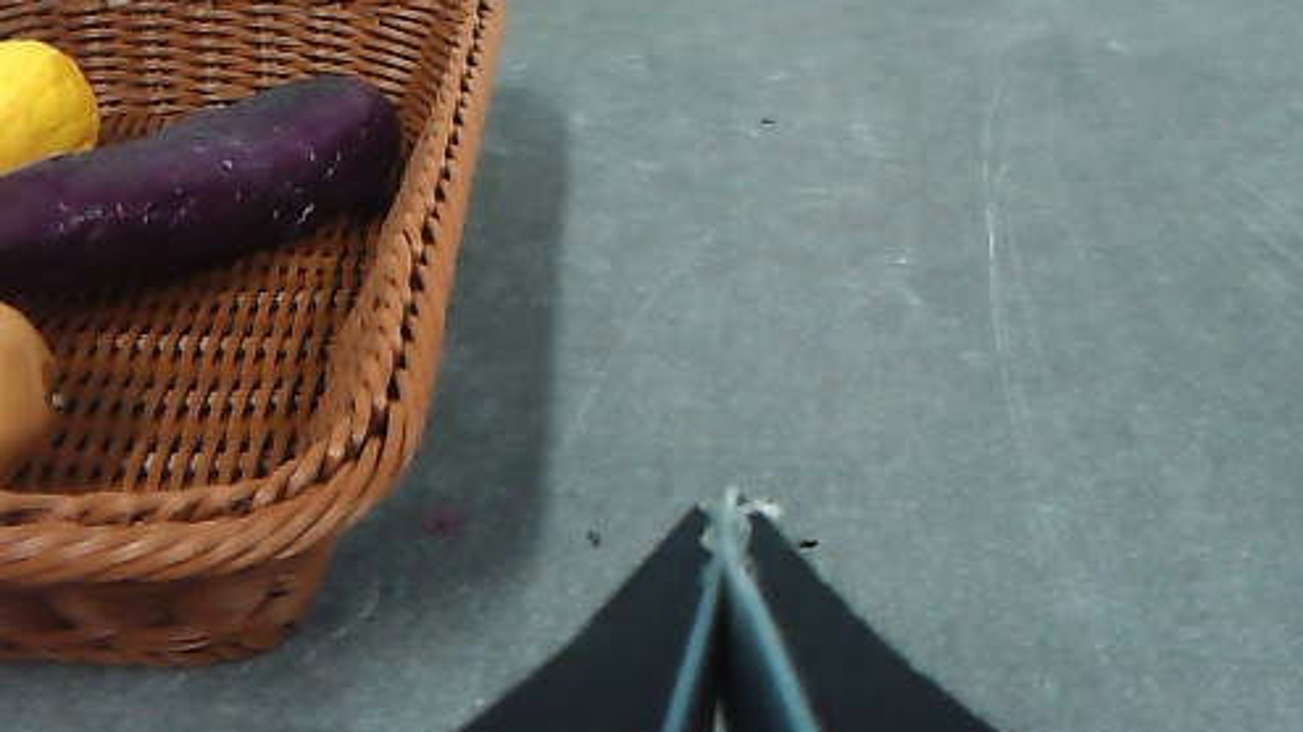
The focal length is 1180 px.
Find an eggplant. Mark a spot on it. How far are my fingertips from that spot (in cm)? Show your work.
Where the fingertips would meet: pixel (735, 533), depth ≈ 13.4 cm
Eggplant: pixel (238, 177), depth ≈ 32.4 cm
Ahead = object depth - fingertip depth = 32.4 - 13.4 = 19.0 cm
Right of the fingertips ≈ -13.5 cm
Down from the fingertips ≈ -6.0 cm
Straight-line distance = √(ahead² + right² + down²) = √(19.0² + (-13.5)² + (-6.0)²) = 24.1 cm
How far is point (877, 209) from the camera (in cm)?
44.7
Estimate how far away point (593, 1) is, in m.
0.59
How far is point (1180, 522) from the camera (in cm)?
31.9
